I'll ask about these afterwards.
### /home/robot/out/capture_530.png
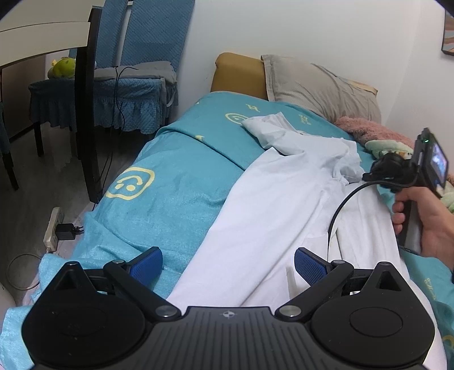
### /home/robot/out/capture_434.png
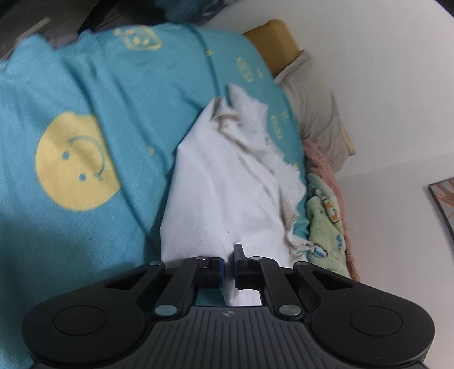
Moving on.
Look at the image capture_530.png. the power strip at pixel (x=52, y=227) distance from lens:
50.6cm.
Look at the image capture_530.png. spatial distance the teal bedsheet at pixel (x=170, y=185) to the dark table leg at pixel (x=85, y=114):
48.9cm.
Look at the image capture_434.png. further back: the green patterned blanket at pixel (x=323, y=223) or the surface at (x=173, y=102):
The green patterned blanket at pixel (x=323, y=223).
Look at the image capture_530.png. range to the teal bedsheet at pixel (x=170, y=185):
25.5cm.
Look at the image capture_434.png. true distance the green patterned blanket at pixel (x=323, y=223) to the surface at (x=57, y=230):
73.1cm.
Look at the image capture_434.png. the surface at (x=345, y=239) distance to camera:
76.7cm.
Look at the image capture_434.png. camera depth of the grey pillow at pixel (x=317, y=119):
89.2cm.
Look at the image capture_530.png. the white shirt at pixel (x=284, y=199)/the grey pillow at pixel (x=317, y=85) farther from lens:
The grey pillow.
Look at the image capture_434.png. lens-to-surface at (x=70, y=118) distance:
10.8cm.
